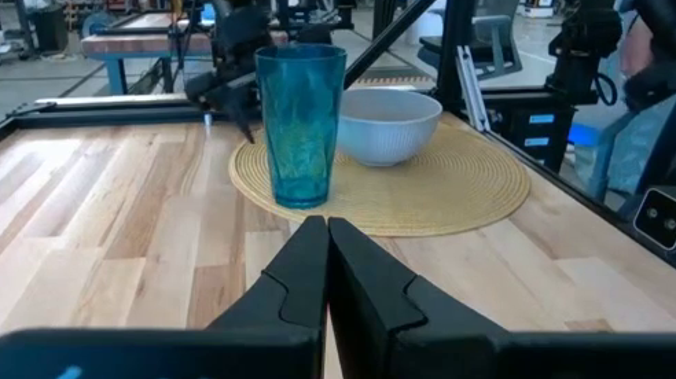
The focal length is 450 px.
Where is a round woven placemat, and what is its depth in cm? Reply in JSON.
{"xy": [448, 192], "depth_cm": 50.7}
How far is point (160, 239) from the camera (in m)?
0.433
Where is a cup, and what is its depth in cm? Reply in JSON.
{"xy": [302, 69], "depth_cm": 40.8}
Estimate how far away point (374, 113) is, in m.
0.636
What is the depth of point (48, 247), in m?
0.424
